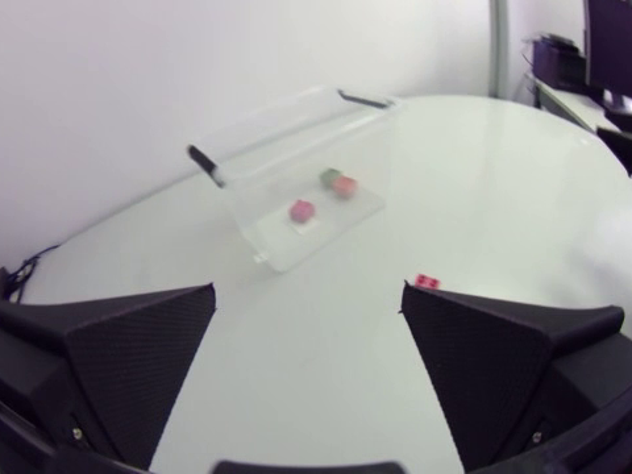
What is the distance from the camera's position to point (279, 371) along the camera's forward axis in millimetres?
315

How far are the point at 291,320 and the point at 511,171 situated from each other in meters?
0.518

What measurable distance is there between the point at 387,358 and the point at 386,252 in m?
0.164

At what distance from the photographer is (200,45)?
0.524 m

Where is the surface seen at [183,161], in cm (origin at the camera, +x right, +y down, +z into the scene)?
(-32.5, -18.2, 66.5)

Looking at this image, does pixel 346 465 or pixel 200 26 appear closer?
pixel 346 465

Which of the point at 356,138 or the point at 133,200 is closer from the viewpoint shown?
the point at 356,138

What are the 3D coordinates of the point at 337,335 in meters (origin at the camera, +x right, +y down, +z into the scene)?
(0.026, 0.117, 0.341)

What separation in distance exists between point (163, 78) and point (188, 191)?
0.270 metres

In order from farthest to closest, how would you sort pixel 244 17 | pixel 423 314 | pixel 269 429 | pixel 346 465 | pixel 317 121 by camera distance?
pixel 244 17
pixel 317 121
pixel 269 429
pixel 346 465
pixel 423 314

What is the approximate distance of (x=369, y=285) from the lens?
387 millimetres

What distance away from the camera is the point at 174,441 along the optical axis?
0.829 ft

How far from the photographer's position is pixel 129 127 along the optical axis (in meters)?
0.544

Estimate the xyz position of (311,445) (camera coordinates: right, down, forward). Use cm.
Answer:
(-0.3, 21.1, 24.8)

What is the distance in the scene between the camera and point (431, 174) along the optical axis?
545mm

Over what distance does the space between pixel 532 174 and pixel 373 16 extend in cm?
61.5

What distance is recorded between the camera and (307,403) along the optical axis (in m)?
0.283

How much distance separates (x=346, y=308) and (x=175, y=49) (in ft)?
2.018

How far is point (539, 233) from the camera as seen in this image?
1.274 ft

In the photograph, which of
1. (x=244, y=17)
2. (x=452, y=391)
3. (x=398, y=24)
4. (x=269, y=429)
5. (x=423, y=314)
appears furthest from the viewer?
(x=398, y=24)

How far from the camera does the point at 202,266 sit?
456 millimetres

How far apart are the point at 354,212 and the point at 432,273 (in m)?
0.153
